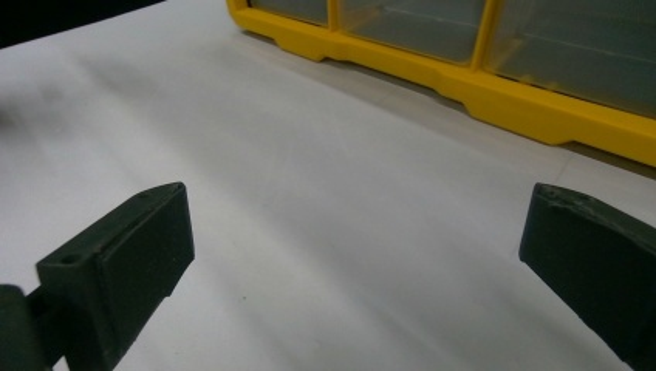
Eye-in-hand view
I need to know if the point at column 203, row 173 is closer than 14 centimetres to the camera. no
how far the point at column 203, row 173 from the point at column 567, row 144 213 millimetres
